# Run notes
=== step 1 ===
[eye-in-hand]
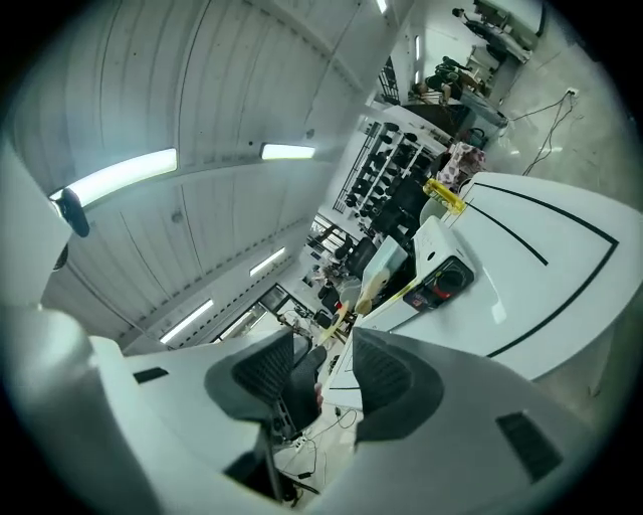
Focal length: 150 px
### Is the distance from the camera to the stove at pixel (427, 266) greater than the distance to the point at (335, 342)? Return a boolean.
false

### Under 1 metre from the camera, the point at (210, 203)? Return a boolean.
false

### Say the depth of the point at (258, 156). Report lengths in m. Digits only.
1.88

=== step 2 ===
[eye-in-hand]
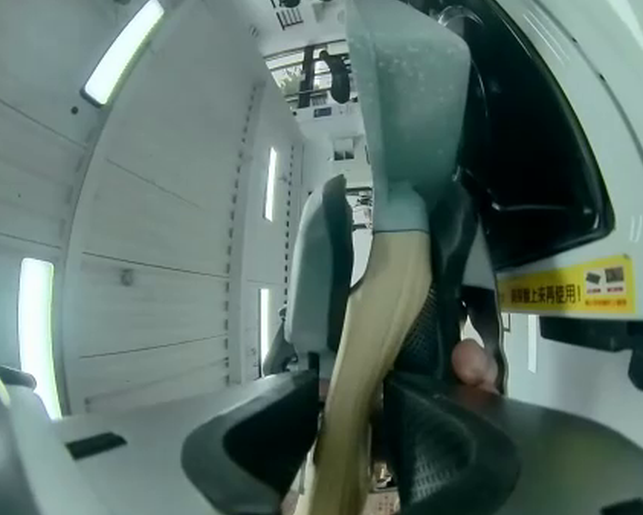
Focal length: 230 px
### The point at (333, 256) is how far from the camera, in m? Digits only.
0.08

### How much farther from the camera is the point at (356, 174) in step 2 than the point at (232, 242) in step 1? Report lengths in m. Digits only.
1.66

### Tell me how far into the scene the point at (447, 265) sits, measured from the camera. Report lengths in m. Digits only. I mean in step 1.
0.21

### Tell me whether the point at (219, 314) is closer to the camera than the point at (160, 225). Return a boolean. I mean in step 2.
false

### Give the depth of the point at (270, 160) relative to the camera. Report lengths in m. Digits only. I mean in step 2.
3.33

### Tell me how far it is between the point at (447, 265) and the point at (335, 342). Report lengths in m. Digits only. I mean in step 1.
3.60

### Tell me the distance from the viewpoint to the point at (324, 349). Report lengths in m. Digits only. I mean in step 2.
0.11

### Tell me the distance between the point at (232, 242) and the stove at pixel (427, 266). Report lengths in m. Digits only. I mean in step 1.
2.93

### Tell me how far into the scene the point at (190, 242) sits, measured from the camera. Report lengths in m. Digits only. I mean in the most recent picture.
2.27

